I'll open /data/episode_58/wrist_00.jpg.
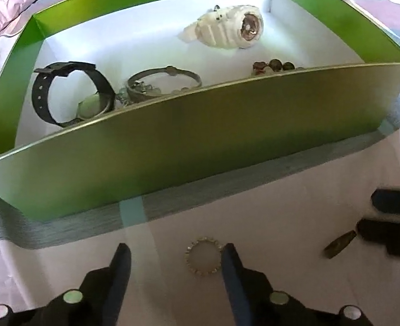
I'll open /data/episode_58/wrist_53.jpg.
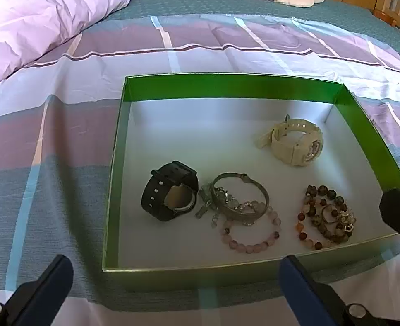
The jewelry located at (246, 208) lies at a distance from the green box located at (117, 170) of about 12.9cm.
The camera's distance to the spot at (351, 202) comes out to 26.0cm.
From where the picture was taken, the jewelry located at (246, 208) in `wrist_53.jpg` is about 24.6cm away.
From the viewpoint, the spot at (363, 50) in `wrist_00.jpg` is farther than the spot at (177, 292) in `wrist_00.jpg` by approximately 3.8cm.
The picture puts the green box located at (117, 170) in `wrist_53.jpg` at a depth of 19.6cm.
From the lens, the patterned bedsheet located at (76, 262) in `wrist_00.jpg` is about 13.2cm away.
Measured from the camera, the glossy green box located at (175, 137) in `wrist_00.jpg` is 11.7cm away.
